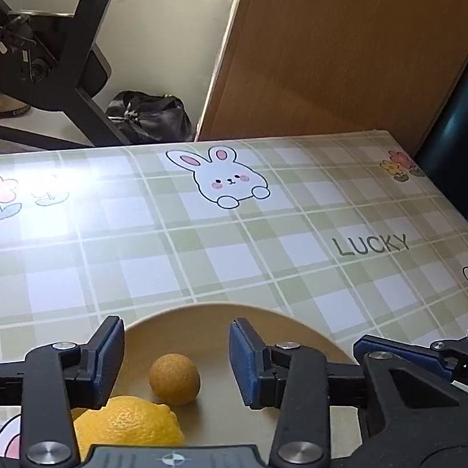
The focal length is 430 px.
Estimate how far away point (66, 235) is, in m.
0.302
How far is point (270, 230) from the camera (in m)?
0.345
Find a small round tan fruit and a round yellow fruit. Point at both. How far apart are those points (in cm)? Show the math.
Small round tan fruit: pixel (175, 380), depth ≈ 21.5 cm
Round yellow fruit: pixel (127, 421), depth ≈ 16.5 cm
Gap in the image plane ≈ 2.0 cm
Depth gap = 21.5 − 16.5 = 5.0 cm
Straight-line distance = √(gap in the image plane² + depth gap²) = √(2.0² + 5.0²) = 5.4 cm
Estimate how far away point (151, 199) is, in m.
0.345
